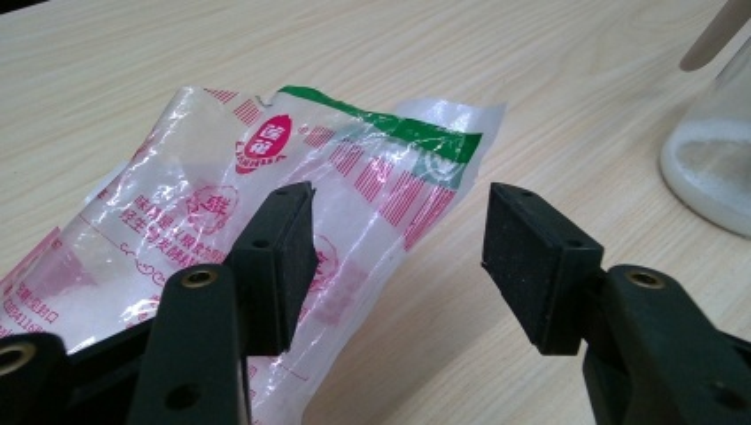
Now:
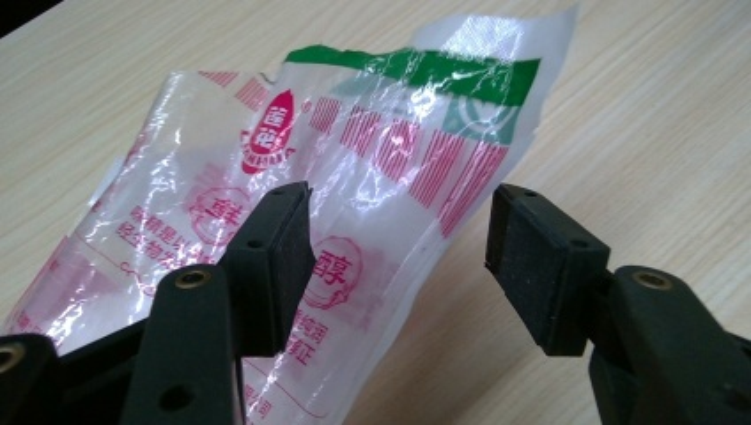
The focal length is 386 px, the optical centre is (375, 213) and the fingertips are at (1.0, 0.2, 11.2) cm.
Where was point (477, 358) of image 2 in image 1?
[419, 359]
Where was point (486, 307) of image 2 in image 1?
[431, 314]
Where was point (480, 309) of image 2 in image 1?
[427, 315]
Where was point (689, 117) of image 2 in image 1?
[579, 192]
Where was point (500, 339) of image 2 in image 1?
[438, 344]
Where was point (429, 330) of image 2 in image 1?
[384, 331]
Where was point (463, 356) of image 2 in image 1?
[407, 358]
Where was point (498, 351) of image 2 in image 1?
[436, 353]
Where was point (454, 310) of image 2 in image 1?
[406, 316]
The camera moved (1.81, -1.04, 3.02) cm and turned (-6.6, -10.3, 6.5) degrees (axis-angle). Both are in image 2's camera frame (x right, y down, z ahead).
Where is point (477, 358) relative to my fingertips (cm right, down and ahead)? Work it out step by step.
In image 1: (419, 359)
Lens distortion: small
Without the rotation = (419, 359) rotated by (6.6, 10.3, -6.5) degrees = (503, 305)
Disparity in y = 305 - 358 = -53 px
Pixels from centre = 305 - 213 = 92 px
Depth = (focal length * move down - pixels from centre * move ahead) / disparity = (386 * (-1.04) - 92 * 3.02) / (-53) = (-401.44 - 277.84) / (-53) = -679.28 / (-53) = 12.8 cm
Right of the camera = (x - centre x) * depth / focal length = (477 - 375) * 12.8 / 386 = 3.4 cm
Down from the camera = (y - centre y) * depth / focal length = (358 - 213) * 12.8 / 386 = 4.8 cm
Offset = (right, down, depth) - fingertips = (3.4, 4.8, 12.8) - (1.0, 0.2, 11.2) = (2.4, 4.6, 1.6) cm
If I closed now, would that point be between the fingertips? no
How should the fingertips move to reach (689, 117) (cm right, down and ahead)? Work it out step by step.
In image 1: (579, 192)
Lens distortion: small, but the shift is too small to rely on once the turn is undone
Depth by eye: about 14.5 cm
Right of the camera: about 12.0 cm
Down from the camera: about -3.6 cm
Offset = (right, down, depth) - fingertips = (12.0, -3.6, 14.5) - (1.0, 0.2, 11.2) = (11.0, -3.8, 3.3) cm
If I closed now, would that point be between the fingertips? no
